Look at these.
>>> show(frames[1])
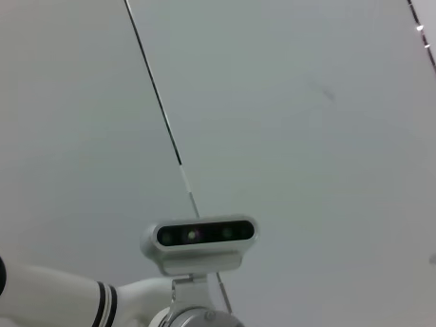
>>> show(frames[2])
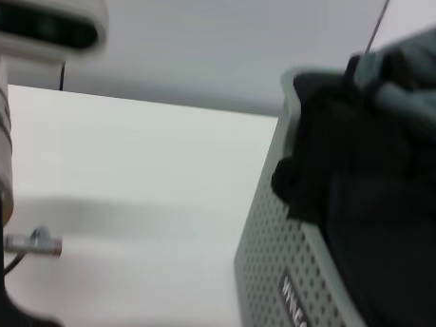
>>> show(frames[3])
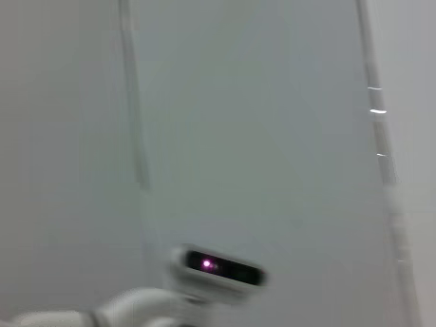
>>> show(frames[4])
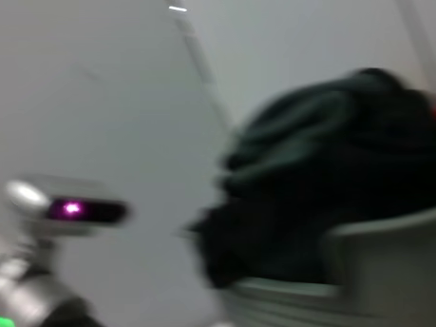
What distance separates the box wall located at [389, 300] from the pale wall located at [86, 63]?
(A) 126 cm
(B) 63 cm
B
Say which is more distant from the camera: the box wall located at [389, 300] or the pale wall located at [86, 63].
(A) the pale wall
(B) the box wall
A
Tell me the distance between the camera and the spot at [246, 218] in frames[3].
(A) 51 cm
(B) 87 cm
B
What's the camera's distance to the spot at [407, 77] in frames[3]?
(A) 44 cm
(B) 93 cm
B
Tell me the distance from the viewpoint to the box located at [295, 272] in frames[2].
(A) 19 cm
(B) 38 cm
B
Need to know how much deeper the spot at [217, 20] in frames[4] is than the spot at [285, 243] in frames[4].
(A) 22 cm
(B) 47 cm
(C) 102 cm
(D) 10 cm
B
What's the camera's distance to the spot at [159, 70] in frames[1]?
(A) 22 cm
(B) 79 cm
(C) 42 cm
B
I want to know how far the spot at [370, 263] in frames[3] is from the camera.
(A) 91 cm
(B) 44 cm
A
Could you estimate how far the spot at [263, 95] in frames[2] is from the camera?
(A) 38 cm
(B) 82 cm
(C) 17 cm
B
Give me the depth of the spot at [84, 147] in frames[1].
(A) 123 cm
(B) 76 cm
B
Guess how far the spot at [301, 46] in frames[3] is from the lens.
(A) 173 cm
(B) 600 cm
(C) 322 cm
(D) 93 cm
D
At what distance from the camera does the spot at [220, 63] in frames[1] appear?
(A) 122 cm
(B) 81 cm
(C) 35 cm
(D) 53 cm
B
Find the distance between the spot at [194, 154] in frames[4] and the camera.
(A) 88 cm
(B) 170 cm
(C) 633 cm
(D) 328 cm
A
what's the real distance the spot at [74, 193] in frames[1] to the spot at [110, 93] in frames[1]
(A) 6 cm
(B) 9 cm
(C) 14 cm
C
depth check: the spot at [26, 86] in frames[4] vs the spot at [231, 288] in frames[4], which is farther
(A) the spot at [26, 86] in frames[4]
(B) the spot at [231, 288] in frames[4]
A
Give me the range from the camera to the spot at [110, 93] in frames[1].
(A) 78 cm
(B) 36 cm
A
